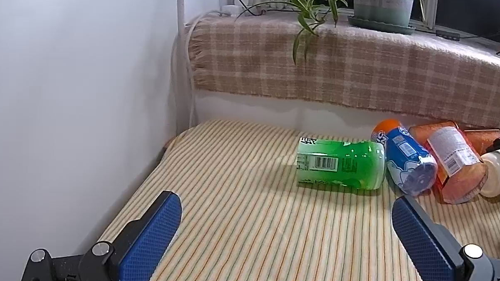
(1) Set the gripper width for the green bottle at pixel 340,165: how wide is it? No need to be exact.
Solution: ~6cm.
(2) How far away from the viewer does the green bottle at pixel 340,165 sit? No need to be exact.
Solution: ~32cm.
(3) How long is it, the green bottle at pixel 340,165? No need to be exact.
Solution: ~11cm.
